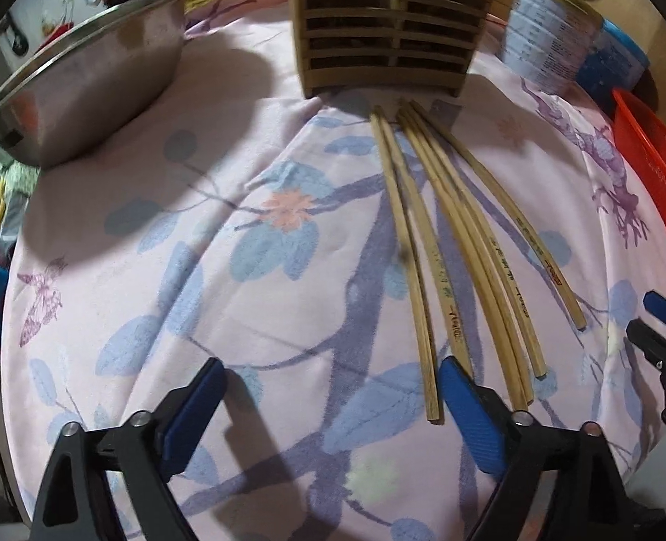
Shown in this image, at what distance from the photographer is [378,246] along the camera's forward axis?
0.14m

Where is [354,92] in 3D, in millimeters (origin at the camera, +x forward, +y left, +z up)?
(192, -17, 141)

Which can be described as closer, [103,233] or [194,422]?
[194,422]

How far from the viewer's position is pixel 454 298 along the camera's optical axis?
12.9 cm

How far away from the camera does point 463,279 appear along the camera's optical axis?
13.4 cm

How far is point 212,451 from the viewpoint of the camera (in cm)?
9.8

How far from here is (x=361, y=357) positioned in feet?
0.39

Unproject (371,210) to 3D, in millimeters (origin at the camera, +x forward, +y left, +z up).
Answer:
(148, -20, 32)

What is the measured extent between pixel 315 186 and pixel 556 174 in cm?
20.1

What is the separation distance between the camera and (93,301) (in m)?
0.12

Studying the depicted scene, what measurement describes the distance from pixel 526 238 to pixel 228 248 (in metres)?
0.17

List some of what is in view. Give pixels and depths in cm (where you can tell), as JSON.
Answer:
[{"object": "floral-clothed counter", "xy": [148, 292], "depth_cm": 12.6}, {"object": "slatted wooden utensil holder", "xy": [387, 30]}]

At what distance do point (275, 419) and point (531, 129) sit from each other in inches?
12.02

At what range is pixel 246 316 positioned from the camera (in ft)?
0.41

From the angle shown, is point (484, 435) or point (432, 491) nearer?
point (484, 435)

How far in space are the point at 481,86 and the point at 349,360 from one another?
28.9 cm

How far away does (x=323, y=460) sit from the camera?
10.0 centimetres

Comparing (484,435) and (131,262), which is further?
(131,262)
